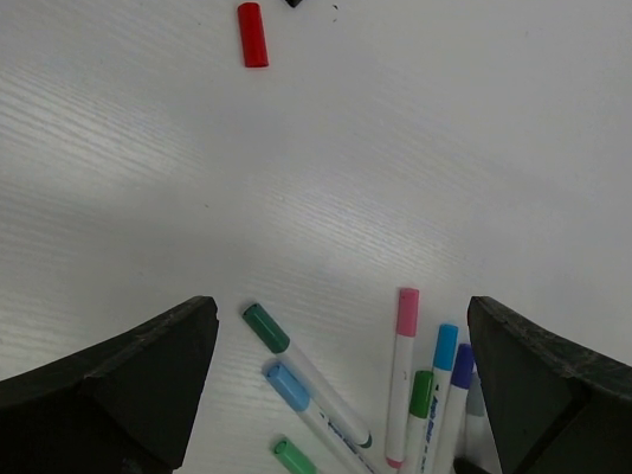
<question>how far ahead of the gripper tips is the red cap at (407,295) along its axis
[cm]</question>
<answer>8.7 cm</answer>
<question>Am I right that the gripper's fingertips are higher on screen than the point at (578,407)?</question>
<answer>yep</answer>
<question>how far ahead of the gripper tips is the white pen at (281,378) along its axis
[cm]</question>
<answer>3.1 cm</answer>
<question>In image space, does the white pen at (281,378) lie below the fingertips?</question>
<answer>yep</answer>
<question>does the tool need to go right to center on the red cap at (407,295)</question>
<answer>yep</answer>
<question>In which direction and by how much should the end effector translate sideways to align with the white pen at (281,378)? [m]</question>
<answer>left 0.039 m</answer>
